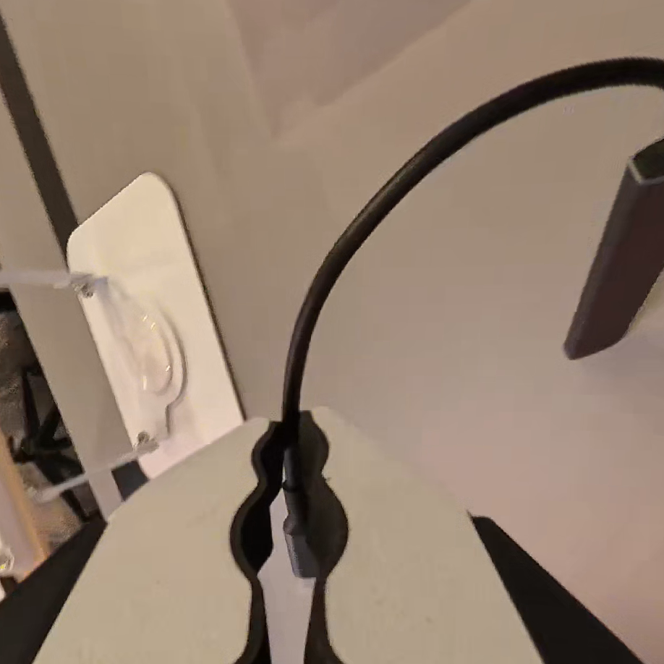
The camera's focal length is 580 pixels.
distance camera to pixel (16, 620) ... 6.7 cm
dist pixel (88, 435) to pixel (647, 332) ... 52.2 cm
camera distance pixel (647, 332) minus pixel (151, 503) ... 15.2 cm
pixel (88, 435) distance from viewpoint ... 58.7 cm
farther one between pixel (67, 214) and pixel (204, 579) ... pixel (67, 214)
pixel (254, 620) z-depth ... 6.9 cm
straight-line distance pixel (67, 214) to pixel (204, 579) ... 49.9 cm
